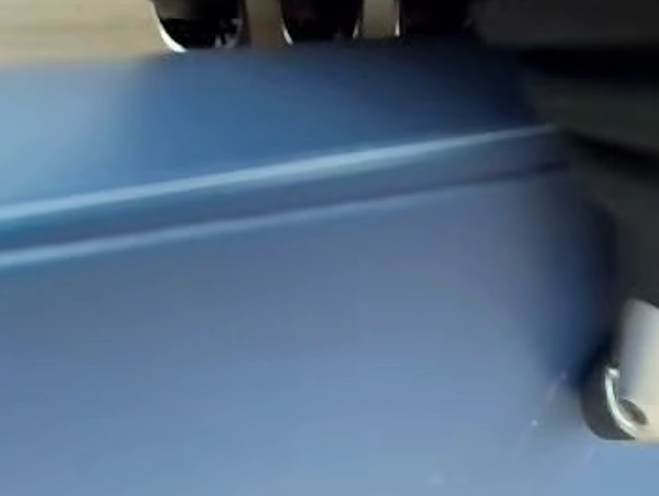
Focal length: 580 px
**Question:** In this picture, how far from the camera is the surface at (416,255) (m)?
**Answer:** I'd estimate 0.068 meters.

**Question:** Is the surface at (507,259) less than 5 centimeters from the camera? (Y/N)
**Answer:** N.

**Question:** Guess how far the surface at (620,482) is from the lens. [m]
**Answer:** Its depth is about 0.096 meters.

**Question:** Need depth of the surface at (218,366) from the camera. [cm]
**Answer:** I'd say 6.9 centimeters.

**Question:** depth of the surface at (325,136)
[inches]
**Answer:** Around 2.5 inches.

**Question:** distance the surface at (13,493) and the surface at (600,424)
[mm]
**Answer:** Estimated: 80 millimeters.

